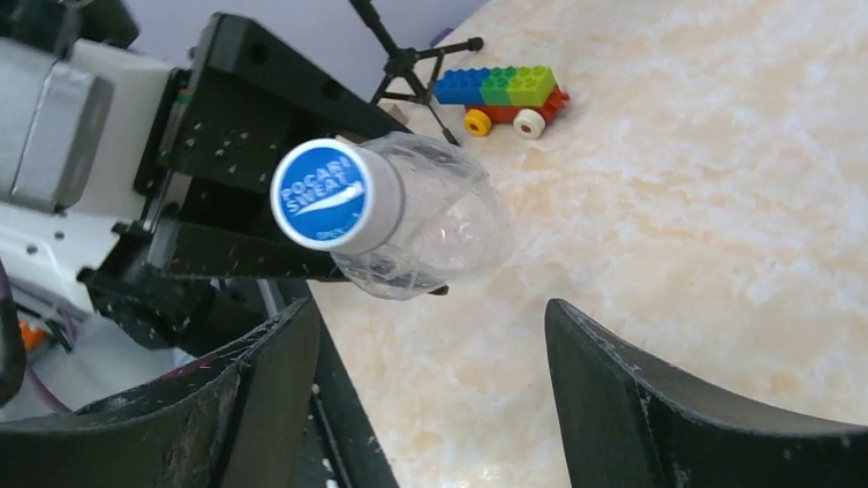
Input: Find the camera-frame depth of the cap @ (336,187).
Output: Close to 12.7 centimeters.
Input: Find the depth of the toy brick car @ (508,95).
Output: Close to 46.0 centimeters.
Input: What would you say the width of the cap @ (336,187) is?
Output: Around 3.5 centimeters, I'd say.
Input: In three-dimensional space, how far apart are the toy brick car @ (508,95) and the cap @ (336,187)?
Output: Approximately 36.4 centimeters.
